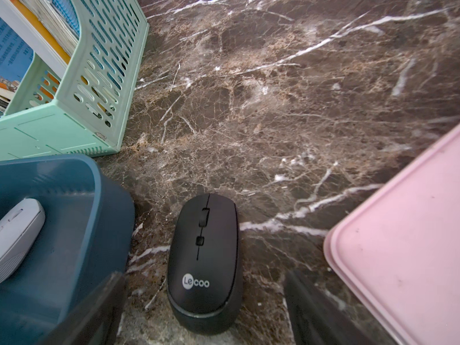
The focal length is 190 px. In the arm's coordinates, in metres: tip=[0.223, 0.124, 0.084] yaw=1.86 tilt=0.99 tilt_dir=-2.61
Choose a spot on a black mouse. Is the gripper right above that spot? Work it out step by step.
Black mouse: pixel (204, 262)
Going straight down, the gripper lands at: (226, 283)
Offset right in the picture ≈ -0.015 m
Offset up in the picture ≈ 0.013 m
Picture right, in the arm's axes = (cos(yaw), sin(yaw)) = (cos(1.86), sin(1.86)) = (-0.285, 0.958)
Picture up, in the arm's axes = (-sin(yaw), cos(yaw)) = (-0.958, -0.285)
Move = offset right × picture right + offset up × picture up = -0.015 × (-0.285, 0.958) + 0.013 × (-0.958, -0.285) = (-0.008, -0.018) m
Target = tip + move = (0.223, 0.124) + (-0.008, -0.018) = (0.215, 0.106) m
Distance to move = √((-0.008)² + (-0.018)²) = 0.01970 m
Lined up (within 0.02 m)? 0.01970 < 0.02, so yes
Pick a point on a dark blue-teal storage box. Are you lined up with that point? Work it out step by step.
Dark blue-teal storage box: pixel (95, 179)
Going straight down, the gripper lands at: (226, 283)
Offset right in the picture ≈ -0.096 m
Offset up in the picture ≈ 0.070 m
Picture right, in the arm's axes = (cos(yaw), sin(yaw)) = (cos(1.86), sin(1.86)) = (-0.285, 0.958)
Picture up, in the arm's axes = (-sin(yaw), cos(yaw)) = (-0.958, -0.285)
Move = offset right × picture right + offset up × picture up = -0.096 × (-0.285, 0.958) + 0.070 × (-0.958, -0.285) = (-0.040, -0.112) m
Target = tip + move = (0.223, 0.124) + (-0.040, -0.112) = (0.183, 0.012) m
Distance to move = √((-0.040)² + (-0.112)²) = 0.119 m
Lined up (within 0.02 m)? 0.119 ≥ 0.02, so no
